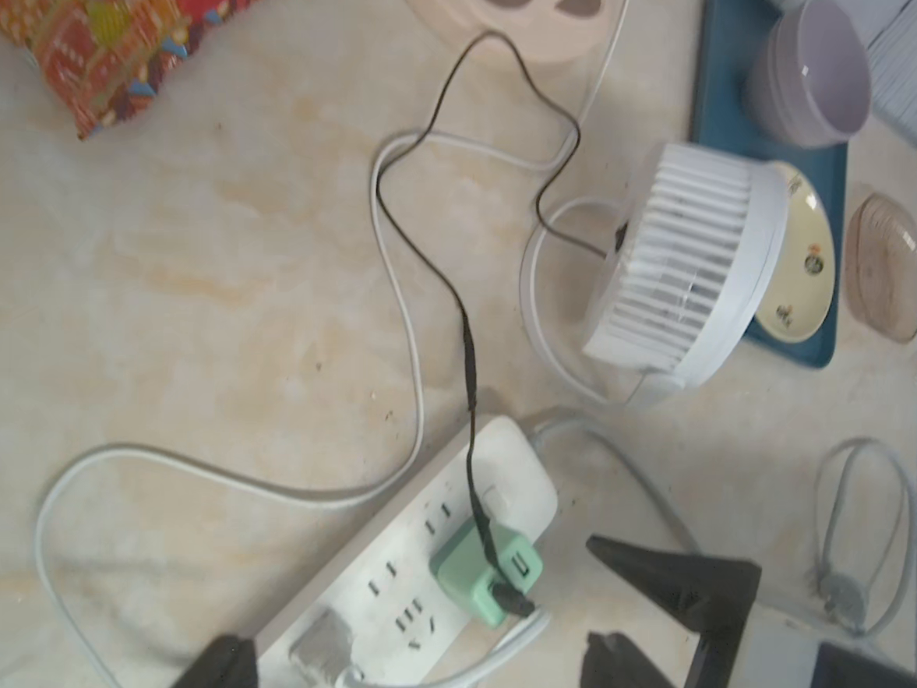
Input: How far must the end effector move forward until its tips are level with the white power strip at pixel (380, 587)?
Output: 12.6 centimetres.
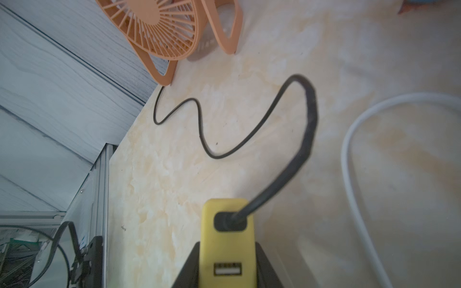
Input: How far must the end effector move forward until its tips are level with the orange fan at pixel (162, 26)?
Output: 16.6 centimetres.
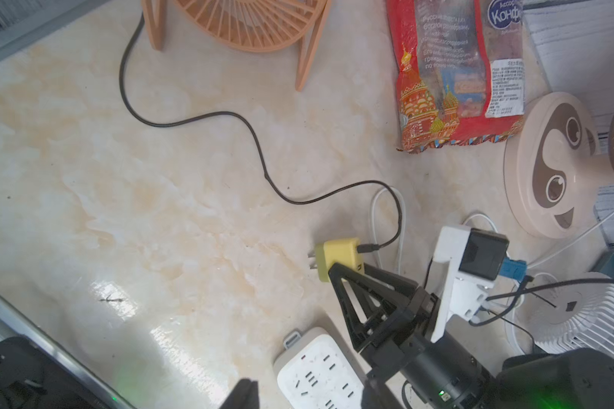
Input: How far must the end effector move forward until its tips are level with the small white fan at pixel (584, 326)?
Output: 18.0 centimetres.
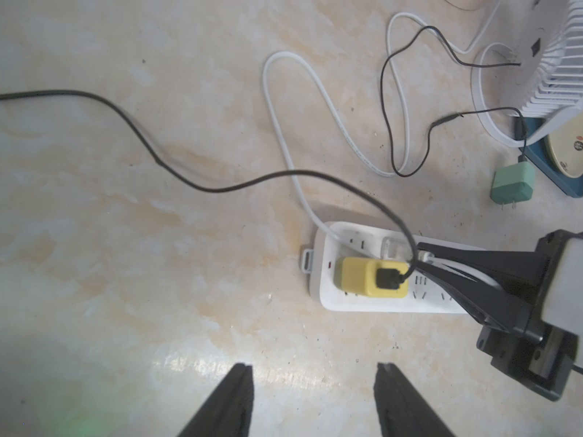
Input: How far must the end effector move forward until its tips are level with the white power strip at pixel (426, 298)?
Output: 12.8 centimetres.
